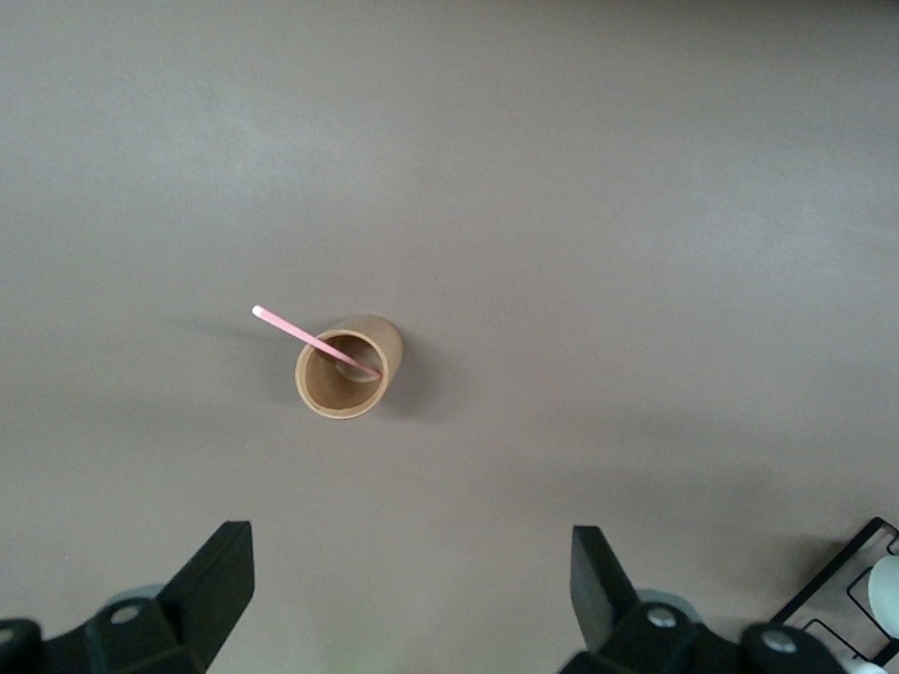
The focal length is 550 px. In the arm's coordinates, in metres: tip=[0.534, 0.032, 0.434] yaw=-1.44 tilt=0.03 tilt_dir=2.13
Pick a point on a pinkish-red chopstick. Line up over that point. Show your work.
Pinkish-red chopstick: pixel (316, 341)
Going straight down, the gripper lands at: (449, 342)
Gap right in the picture ≈ -0.108 m
Gap up in the picture ≈ 0.021 m
Picture right, in the arm's axes = (cos(yaw), sin(yaw)) = (cos(-1.44), sin(-1.44)) = (0.130, -0.991)
Picture up, in the arm's axes = (-sin(yaw), cos(yaw)) = (0.991, 0.130)
Move = gap right × picture right + gap up × picture up = -0.108 × (0.130, -0.991) + 0.021 × (0.991, 0.130) = (0.007, 0.110) m
New position = tip + move = (0.534, 0.032) + (0.007, 0.110) = (0.541, 0.142) m
Length of the move = √(0.007² + 0.110²) = 0.110 m
Already lined up (within 0.02 m)? 0.110 ≥ 0.02, so no
